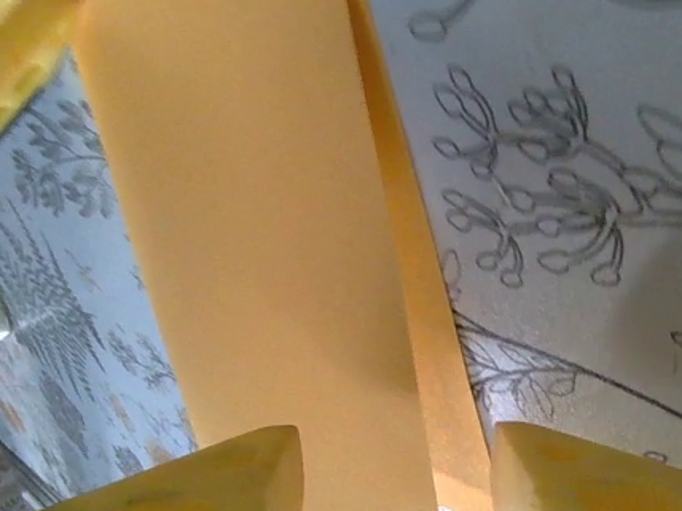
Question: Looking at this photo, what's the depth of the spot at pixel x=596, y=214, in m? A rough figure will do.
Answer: The camera is 0.07 m from the spot at pixel x=596, y=214.

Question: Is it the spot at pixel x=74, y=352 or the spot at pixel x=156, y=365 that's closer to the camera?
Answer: It's the spot at pixel x=156, y=365.

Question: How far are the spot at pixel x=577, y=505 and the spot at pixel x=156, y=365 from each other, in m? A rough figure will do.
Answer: I'd say 0.17 m.

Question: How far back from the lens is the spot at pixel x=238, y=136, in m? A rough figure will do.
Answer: Approximately 0.12 m.

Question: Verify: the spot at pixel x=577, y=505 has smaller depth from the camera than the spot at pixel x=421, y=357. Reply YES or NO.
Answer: YES

